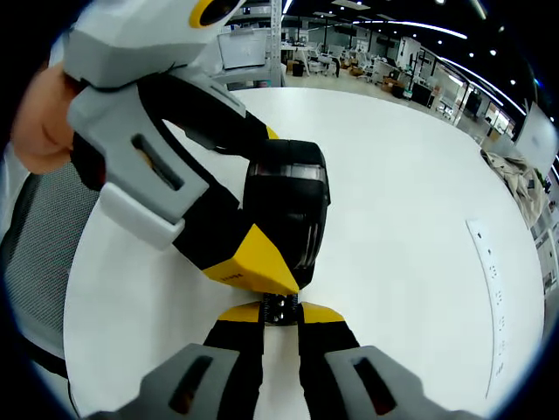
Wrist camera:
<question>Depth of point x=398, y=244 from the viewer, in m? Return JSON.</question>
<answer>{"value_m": 0.154}</answer>
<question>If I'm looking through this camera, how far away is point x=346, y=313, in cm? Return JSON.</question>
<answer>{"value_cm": 12.1}</answer>
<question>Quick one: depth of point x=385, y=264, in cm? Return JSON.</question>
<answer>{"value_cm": 14.3}</answer>
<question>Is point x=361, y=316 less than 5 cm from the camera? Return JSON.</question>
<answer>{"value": false}</answer>
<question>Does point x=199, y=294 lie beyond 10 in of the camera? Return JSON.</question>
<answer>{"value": false}</answer>
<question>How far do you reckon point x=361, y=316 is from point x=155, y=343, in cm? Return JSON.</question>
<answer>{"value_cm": 16.9}</answer>
